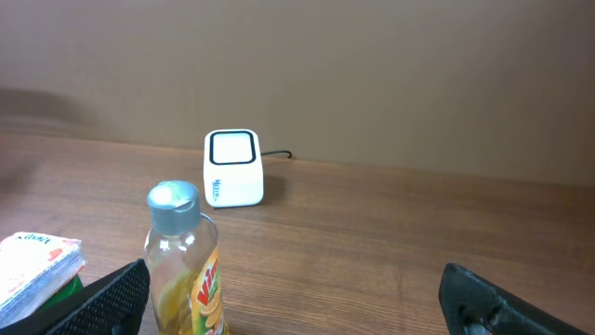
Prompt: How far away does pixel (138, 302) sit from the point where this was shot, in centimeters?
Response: Roughly 8.9 cm.

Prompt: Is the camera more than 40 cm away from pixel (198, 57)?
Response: Yes.

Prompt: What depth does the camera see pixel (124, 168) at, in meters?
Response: Roughly 0.583 m.

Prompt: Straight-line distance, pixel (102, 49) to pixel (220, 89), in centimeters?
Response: Roughly 25.9 cm.

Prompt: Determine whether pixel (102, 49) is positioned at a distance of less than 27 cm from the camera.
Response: No.

